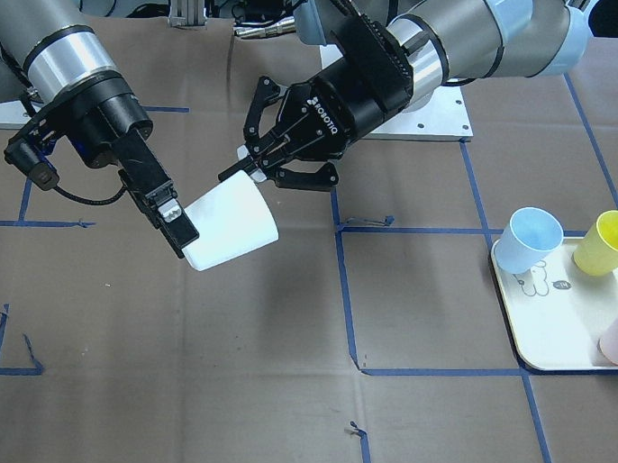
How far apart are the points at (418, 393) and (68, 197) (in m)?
0.596
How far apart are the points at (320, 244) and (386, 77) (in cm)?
46.3
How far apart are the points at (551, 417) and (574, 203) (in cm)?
38.7
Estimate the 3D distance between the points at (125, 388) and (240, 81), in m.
0.599
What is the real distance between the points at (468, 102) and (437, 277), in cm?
39.1
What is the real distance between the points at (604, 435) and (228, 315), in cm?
52.8
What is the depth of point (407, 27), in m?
0.577
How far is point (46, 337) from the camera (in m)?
0.868
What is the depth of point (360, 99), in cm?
57.3
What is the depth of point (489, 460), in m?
0.811
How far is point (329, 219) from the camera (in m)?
0.993
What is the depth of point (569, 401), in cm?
86.4
